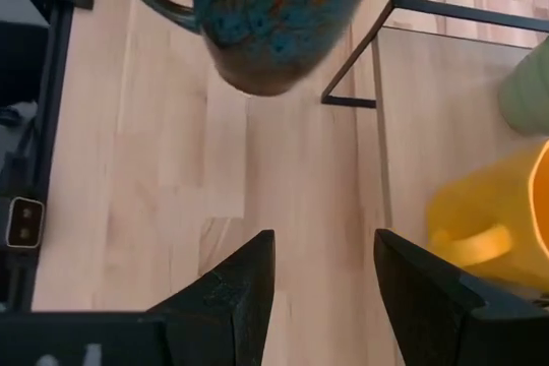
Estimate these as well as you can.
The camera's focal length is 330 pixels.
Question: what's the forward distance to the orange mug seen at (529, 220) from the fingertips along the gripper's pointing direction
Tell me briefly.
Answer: About 1.8 inches, forward only.

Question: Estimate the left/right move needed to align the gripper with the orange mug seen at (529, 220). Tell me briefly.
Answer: Estimate: 4.0 inches right.

